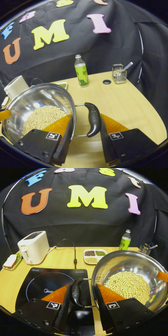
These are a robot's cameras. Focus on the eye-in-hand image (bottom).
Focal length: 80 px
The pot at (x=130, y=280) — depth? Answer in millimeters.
184
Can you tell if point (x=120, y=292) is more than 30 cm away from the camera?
no
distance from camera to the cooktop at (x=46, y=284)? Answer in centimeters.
21.3
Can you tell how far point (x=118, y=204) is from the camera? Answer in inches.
19.0
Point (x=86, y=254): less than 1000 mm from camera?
yes
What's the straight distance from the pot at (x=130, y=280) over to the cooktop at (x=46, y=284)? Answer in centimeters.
28.0
